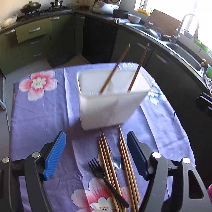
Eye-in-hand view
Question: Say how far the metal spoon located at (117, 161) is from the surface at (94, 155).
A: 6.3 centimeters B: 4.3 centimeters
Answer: A

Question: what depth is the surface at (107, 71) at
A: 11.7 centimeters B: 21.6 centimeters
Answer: B

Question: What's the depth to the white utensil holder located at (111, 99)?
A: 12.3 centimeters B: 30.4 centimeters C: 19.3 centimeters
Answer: C

